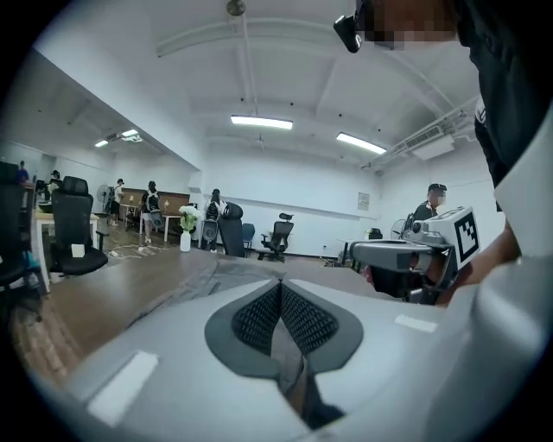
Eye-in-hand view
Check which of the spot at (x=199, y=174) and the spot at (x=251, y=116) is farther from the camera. spot at (x=199, y=174)
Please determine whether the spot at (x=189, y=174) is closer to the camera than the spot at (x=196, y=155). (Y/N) N
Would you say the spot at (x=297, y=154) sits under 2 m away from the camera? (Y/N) N
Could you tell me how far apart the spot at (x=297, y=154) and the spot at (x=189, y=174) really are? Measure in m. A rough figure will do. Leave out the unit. 3.3
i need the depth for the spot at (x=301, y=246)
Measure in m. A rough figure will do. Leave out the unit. 3.7
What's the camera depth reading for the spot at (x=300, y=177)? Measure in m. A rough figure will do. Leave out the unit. 3.6
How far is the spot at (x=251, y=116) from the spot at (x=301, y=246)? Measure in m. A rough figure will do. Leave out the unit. 3.4
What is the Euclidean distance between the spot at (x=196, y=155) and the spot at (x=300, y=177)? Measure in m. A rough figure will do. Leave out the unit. 2.9
